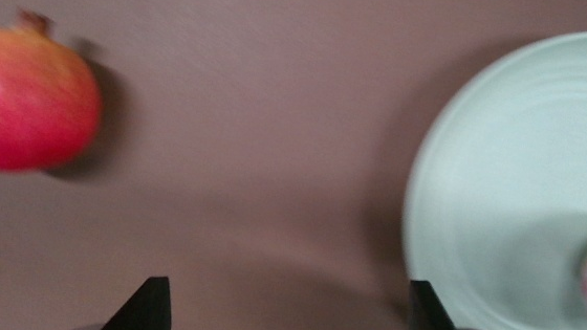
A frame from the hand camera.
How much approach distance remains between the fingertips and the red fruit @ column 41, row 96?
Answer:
50 millimeters.
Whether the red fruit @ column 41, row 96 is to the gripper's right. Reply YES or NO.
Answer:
NO.
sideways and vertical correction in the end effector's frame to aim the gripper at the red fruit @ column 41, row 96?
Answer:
Left by 130 millimeters / up by 77 millimeters.
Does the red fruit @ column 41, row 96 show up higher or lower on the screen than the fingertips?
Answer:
Higher.
